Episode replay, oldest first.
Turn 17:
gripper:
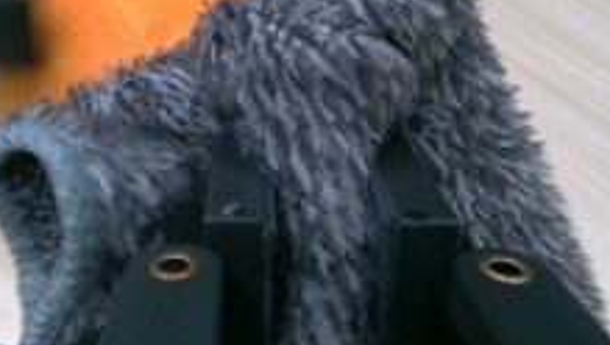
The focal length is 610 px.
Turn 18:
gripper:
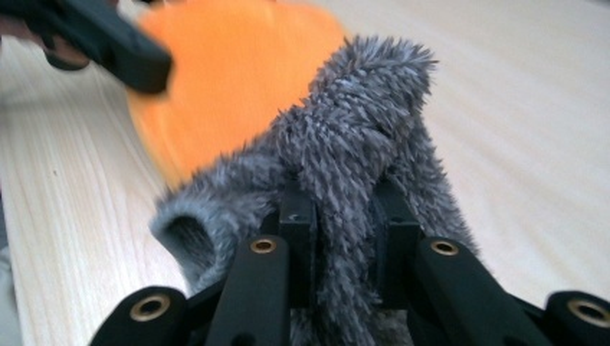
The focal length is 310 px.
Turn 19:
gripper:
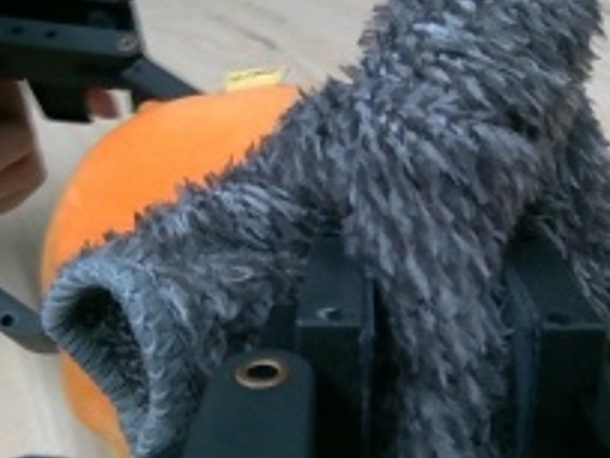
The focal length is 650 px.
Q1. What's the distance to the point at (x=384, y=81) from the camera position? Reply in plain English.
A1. The estimated depth of the point at (x=384, y=81) from the camera is 8.9 cm.

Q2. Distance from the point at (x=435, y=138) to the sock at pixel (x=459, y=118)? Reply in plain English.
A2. The distance of the sock at pixel (x=459, y=118) from the point at (x=435, y=138) is about 0.4 cm.

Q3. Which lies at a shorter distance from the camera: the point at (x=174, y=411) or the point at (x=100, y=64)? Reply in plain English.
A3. Comparing the point at (x=174, y=411) and the point at (x=100, y=64), the smaller distance from the camera belongs to the point at (x=174, y=411).

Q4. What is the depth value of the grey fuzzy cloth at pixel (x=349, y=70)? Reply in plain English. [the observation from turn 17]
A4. The distance from the camera to the grey fuzzy cloth at pixel (x=349, y=70) is 8.2 cm.

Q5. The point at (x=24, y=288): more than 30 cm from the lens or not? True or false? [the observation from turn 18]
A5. false

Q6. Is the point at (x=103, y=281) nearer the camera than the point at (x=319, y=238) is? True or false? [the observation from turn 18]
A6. false

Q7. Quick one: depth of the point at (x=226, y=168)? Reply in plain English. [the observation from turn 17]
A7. Relative to the camera, the point at (x=226, y=168) sits at a depth of 8.2 cm.

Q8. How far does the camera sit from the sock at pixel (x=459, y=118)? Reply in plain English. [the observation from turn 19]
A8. The camera sees the sock at pixel (x=459, y=118) at a depth of 8.2 cm.

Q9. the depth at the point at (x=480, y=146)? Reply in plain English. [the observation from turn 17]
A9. The image puts the point at (x=480, y=146) at a depth of 9.7 cm.

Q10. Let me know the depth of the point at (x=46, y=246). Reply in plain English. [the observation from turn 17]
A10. The distance from the camera to the point at (x=46, y=246) is 9.9 cm.

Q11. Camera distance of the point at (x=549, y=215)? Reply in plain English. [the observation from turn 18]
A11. The z-distance from the camera to the point at (x=549, y=215) is 18.2 cm.

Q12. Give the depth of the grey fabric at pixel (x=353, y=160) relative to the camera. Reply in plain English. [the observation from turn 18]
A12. Looking through the camera, the grey fabric at pixel (x=353, y=160) is about 8.3 cm away.

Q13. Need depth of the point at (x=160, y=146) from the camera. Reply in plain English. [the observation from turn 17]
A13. The point at (x=160, y=146) lies at roughly 8.8 cm from the camera.

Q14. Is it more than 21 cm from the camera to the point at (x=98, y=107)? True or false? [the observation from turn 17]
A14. false

